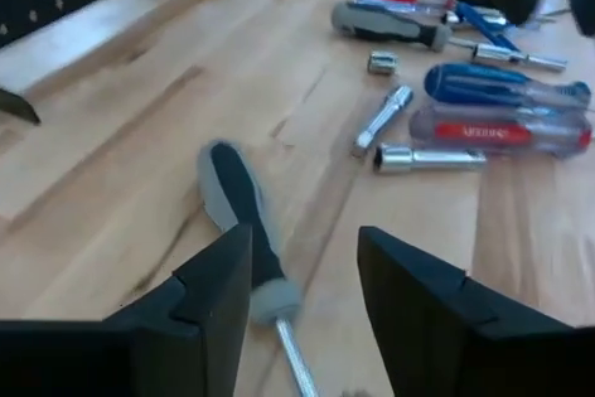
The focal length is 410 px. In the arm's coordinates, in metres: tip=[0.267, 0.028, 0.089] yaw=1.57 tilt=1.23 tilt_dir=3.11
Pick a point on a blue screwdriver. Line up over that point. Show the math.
Blue screwdriver: pixel (506, 86)
Spot straight below the gripper: (278, 378)
Error right in the image ~ 0.157 m
Error up in the image ~ 0.182 m
Image right, in the arm's axes = (cos(yaw), sin(yaw)) = (cos(1.57), sin(1.57)) = (0.001, 1.000)
Image up, in the arm's axes = (-sin(yaw), cos(yaw)) = (-1.000, 0.001)
Move = error right * image right + error up * image up = 0.157 * (0.001, 1.000) + 0.182 * (-1.000, 0.001) = (-0.182, 0.157) m
Target = tip + move = (0.267, 0.028) + (-0.182, 0.157) = (0.085, 0.185) m
Distance to move = sqrt((-0.182)**2 + 0.157**2) = 0.240 m
Lined up before moving (within 0.02 m)? 0.240 >= 0.02, so no
